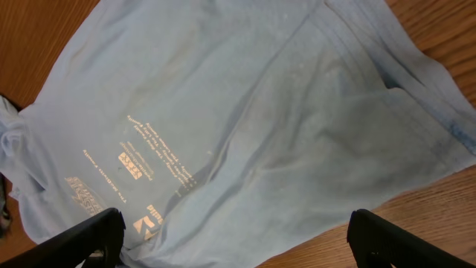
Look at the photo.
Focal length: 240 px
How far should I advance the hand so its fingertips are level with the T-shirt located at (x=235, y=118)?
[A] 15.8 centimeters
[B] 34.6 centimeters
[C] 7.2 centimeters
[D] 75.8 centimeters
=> [A] 15.8 centimeters
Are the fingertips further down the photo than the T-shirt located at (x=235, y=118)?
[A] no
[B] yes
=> [B] yes
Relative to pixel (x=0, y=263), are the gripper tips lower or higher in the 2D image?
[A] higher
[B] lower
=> [A] higher
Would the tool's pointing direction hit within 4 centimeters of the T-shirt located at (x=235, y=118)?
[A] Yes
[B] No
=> [A] Yes
